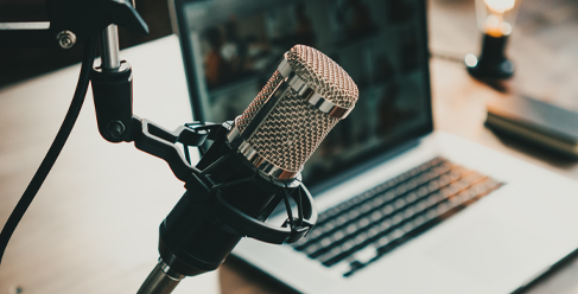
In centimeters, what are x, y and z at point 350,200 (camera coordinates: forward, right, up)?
(82, 8, -7)

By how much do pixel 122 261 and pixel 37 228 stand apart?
0.48ft

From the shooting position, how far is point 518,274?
2.26ft

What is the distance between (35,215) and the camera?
0.83m

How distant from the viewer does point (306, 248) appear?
73cm

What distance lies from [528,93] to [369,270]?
0.62 meters

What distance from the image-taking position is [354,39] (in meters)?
0.89

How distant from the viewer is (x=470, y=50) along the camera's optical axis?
4.26ft

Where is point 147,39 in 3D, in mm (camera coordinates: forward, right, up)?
(2619, -592, 451)

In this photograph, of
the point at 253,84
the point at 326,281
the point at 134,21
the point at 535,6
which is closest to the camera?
the point at 134,21

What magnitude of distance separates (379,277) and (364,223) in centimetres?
10

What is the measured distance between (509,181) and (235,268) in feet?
1.33

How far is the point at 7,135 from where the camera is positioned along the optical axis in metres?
1.03

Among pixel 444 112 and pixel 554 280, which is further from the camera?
pixel 444 112

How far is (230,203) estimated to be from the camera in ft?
1.29

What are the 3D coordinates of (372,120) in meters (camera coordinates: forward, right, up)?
(0.92, 0.12, 0.04)

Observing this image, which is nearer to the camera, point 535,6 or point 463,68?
point 463,68

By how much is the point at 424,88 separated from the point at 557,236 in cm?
32

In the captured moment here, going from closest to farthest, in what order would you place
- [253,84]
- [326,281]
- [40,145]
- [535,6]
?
1. [326,281]
2. [253,84]
3. [40,145]
4. [535,6]

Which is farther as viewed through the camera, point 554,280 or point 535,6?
point 535,6

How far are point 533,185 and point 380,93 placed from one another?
25 centimetres

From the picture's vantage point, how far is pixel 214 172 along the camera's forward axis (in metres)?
0.39

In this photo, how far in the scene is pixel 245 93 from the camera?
791 millimetres
